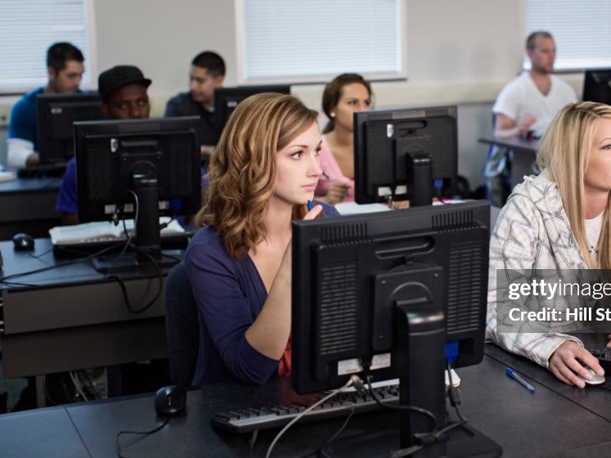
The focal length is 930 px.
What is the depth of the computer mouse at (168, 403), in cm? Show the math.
Edges: (170, 384), (170, 418)
True size across the line of sight ≈ 6.3 cm
Apparent size = 418 − 384 = 34 px
Distance from the camera = focal length × true size / apparent size = 930 × 6.3 / 34 = 172.3 cm
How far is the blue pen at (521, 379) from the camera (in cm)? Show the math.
Edges: (505, 369), (535, 390)
True size across the line of sight ≈ 7.6 cm
Apparent size = √((535 − 505)² + (390 − 369)²) = 37 px
Distance from the camera = focal length × true size / apparent size = 930 × 7.6 / 37 = 191.0 cm
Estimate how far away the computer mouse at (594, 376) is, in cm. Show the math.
Edges: (584, 380), (606, 380)
True size across the line of sight ≈ 4.4 cm
Apparent size = 606 − 584 = 22 px
Distance from the camera = focal length × true size / apparent size = 930 × 4.4 / 22 = 186.0 cm
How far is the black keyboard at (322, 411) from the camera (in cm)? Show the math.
Edges: (215, 427), (398, 391)
True size across the line of sight ≈ 34.3 cm
Apparent size = √((398 − 215)² + (427 − 391)²) = 187 px
Distance from the camera = focal length × true size / apparent size = 930 × 34.3 / 187 = 170.6 cm
